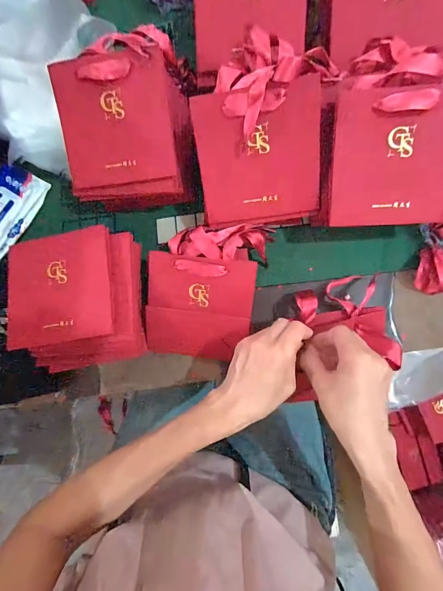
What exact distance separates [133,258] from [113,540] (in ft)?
0.98

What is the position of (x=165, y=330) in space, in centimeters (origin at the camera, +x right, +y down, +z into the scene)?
(-7.6, 4.8, 40.0)

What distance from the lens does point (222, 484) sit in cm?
36.2

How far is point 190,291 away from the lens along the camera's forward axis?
14.98 inches

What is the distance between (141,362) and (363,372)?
0.924ft

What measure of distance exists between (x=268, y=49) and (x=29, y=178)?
0.39 m

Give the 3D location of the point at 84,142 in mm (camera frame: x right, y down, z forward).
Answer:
(-174, -193, 368)

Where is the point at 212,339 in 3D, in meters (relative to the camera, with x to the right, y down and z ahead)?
(-0.012, 0.059, 0.392)

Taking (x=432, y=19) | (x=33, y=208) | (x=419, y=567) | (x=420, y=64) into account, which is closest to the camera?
(x=419, y=567)

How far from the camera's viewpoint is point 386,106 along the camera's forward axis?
0.31 m

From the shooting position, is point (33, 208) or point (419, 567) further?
point (33, 208)

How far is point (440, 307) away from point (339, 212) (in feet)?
0.61

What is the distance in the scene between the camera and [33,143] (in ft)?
1.29

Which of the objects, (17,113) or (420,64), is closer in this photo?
(420,64)

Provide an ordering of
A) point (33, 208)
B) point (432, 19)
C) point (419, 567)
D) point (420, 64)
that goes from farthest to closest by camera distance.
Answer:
point (33, 208)
point (432, 19)
point (420, 64)
point (419, 567)

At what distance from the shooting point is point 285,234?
1.374 ft

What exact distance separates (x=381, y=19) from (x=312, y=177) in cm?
21.2

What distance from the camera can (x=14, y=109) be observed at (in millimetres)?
380

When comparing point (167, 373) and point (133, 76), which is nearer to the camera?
point (133, 76)

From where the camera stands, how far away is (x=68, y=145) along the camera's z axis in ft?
1.21

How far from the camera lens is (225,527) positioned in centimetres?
29.2

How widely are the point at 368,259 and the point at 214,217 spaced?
225mm

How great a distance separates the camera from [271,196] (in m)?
0.36
